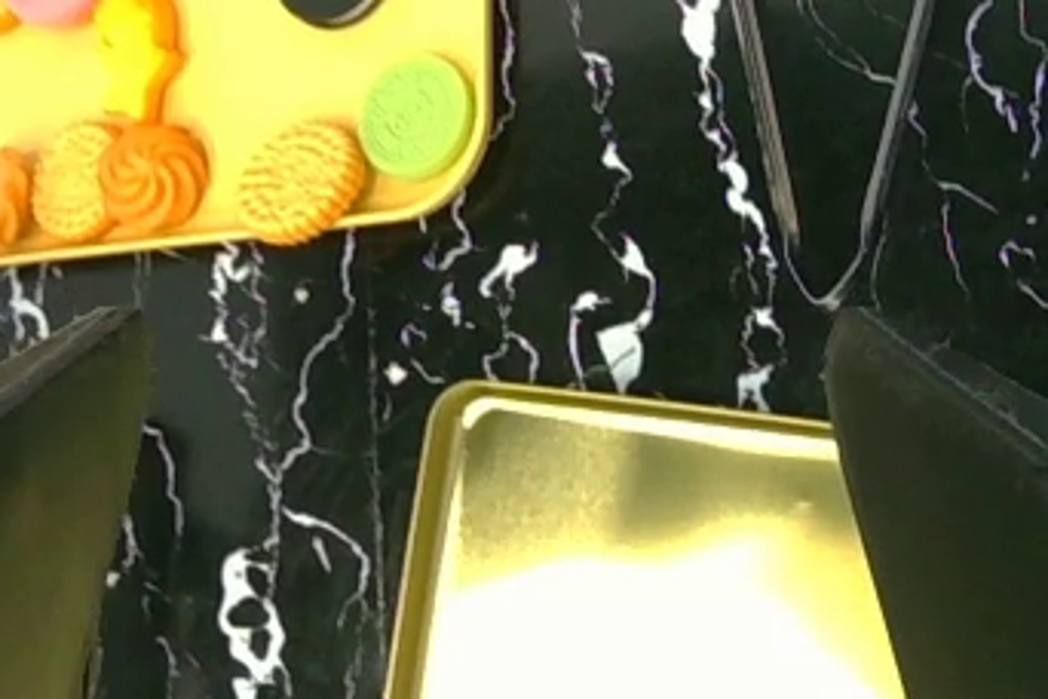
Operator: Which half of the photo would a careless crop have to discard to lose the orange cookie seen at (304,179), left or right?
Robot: left
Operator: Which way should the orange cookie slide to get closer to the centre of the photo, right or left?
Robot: right
